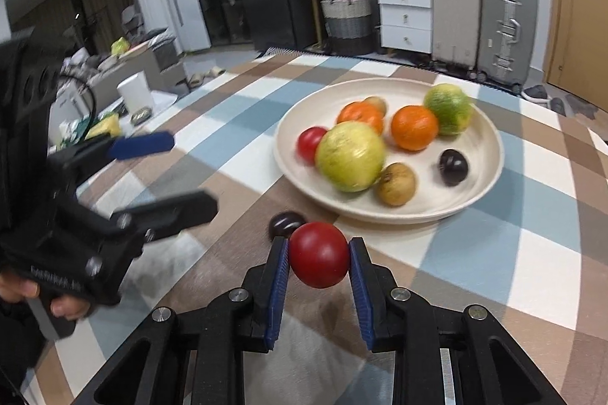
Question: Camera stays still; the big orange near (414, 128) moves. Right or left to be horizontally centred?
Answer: Left.

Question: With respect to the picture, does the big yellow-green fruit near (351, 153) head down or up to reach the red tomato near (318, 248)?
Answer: Down.

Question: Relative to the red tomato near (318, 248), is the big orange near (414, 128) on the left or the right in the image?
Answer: Right.

